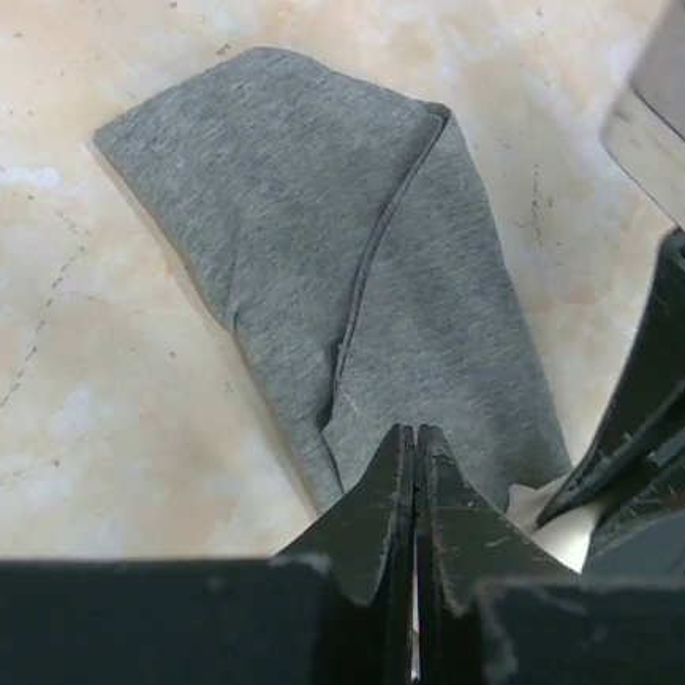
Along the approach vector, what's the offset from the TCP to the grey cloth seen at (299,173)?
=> 96 millimeters
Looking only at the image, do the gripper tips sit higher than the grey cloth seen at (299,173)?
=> no
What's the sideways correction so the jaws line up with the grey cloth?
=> left: 36 millimeters
